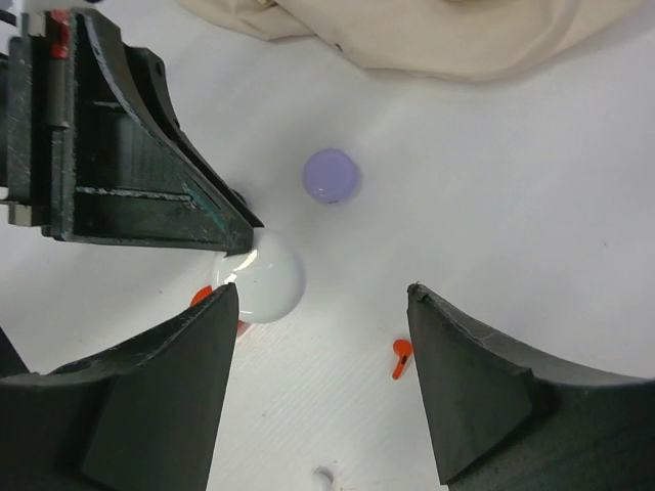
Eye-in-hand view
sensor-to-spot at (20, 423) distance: 0.048 m
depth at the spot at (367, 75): 0.383 m
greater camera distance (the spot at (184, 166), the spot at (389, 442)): the spot at (389, 442)
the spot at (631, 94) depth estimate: 0.340 m
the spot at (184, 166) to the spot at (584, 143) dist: 0.330 m
